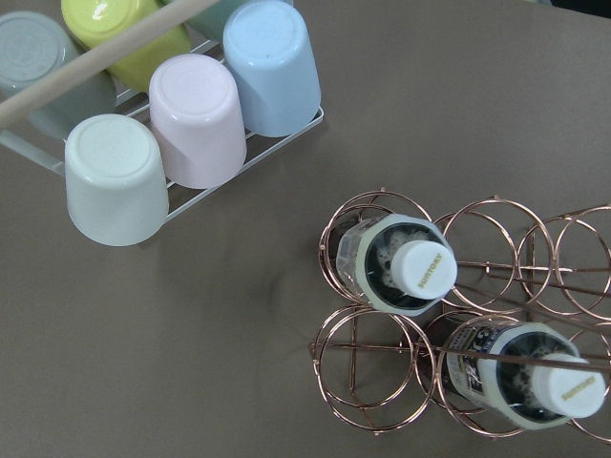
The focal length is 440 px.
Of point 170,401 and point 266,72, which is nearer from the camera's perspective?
point 266,72

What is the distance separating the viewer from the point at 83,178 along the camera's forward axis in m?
0.289

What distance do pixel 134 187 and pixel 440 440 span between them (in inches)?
14.15

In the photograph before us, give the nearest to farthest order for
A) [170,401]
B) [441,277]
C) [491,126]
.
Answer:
[441,277]
[170,401]
[491,126]

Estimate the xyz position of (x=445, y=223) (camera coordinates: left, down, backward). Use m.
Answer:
(-0.140, -0.008, -0.446)

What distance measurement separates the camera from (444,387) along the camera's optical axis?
0.352 m

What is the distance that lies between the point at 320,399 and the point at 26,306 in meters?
0.296

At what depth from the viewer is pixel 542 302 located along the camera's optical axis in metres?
0.445

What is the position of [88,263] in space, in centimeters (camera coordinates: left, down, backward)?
(21.2, 3.1, -43.2)

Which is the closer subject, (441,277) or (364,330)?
(441,277)

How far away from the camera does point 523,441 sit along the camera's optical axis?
0.429 metres

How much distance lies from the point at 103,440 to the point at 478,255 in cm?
40.4

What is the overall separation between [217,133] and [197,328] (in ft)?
0.667

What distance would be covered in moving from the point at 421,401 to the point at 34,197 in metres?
0.428

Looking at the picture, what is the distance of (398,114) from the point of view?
462mm

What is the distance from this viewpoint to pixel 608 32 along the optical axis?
0.482 meters

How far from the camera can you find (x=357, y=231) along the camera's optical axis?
30.4 cm

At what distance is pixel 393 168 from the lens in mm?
455

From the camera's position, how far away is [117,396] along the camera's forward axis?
16.50 inches

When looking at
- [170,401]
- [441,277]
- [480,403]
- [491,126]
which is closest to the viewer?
[441,277]

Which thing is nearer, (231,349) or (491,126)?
(231,349)

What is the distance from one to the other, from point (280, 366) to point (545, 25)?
0.458 m

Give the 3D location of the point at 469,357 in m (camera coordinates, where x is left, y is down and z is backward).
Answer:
(-0.109, 0.084, -0.296)
